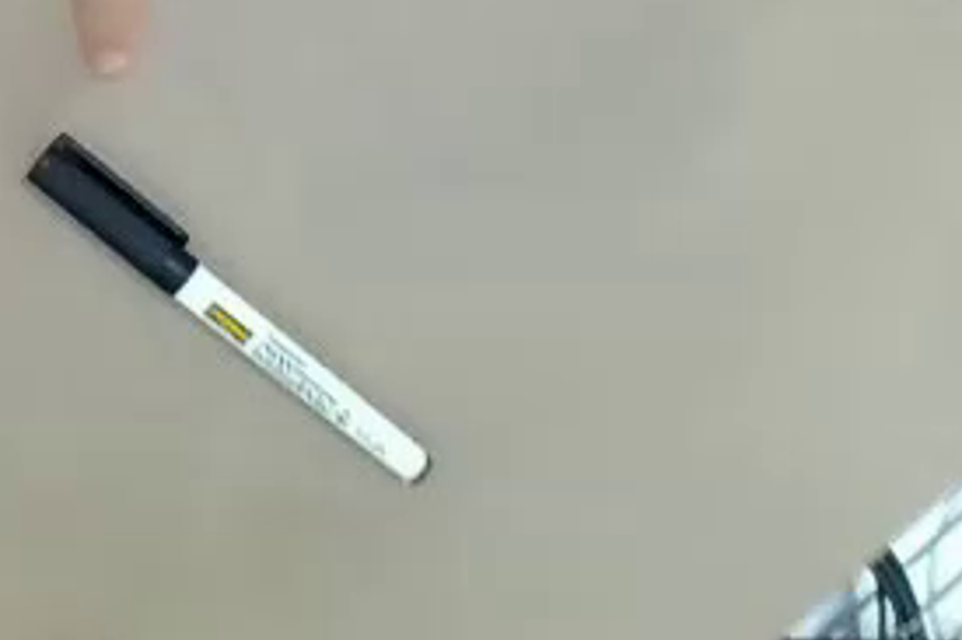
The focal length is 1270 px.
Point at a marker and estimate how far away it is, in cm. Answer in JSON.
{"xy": [71, 176], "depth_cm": 31.6}
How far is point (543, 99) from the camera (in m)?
0.351
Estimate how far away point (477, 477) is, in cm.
37.1
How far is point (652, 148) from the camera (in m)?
0.361
